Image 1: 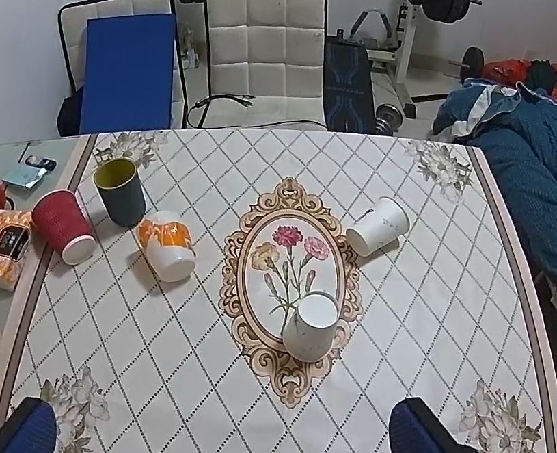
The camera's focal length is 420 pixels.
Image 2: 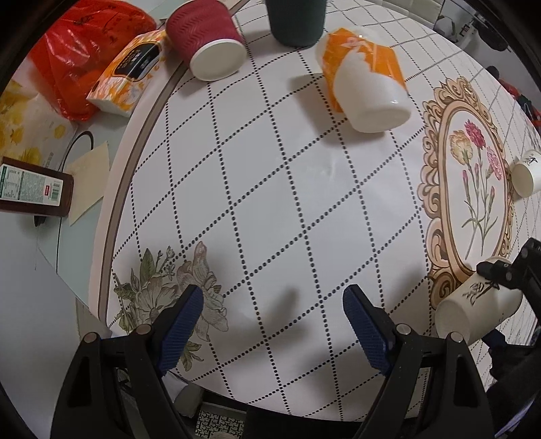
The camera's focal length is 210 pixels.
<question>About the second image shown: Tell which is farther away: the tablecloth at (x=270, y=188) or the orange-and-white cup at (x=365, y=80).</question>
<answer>the tablecloth</answer>
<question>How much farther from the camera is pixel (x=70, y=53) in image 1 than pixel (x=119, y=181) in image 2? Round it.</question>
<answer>39 inches</answer>
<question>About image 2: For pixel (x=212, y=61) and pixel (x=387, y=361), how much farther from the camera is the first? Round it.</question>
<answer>~6 inches</answer>
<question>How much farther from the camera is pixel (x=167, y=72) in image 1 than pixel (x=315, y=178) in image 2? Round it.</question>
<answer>39 inches</answer>
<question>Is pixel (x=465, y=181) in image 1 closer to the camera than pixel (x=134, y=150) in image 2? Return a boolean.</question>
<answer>false</answer>
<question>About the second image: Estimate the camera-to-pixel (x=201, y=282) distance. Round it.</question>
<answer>~10 inches</answer>
